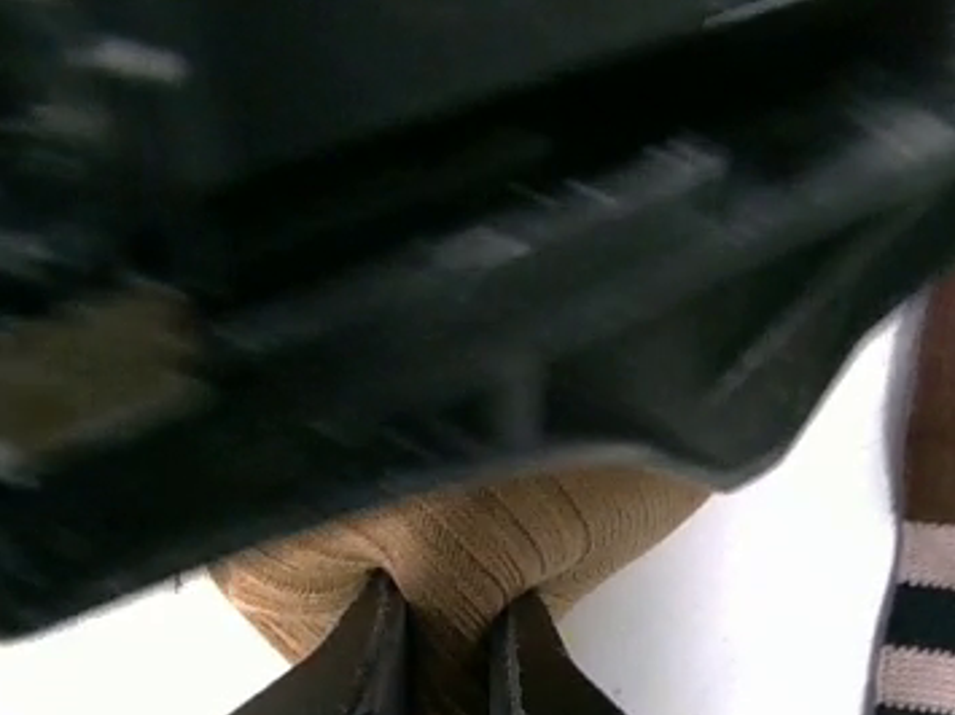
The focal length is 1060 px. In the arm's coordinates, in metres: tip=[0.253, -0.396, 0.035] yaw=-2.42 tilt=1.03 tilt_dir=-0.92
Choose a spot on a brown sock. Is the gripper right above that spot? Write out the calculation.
Brown sock: at (464, 552)
Spot straight below the gripper: (462, 597)
Offset right in the image ~ -0.001 m
Offset up in the image ~ 0.005 m
Image right, in the arm's axes = (cos(yaw), sin(yaw)) = (cos(-2.42), sin(-2.42)) = (-0.751, -0.661)
Image up, in the arm's axes = (-sin(yaw), cos(yaw)) = (0.661, -0.751)
Move = offset right * image right + offset up * image up = -0.001 * (-0.751, -0.661) + 0.005 * (0.661, -0.751) = (0.004, -0.003) m
New position = tip + move = (0.253, -0.396) + (0.004, -0.003) = (0.257, -0.399) m
Distance to move = sqrt(0.004**2 + (-0.003)**2) = 0.005 m
Lined up (within 0.02 m)? 0.005 < 0.02, so yes
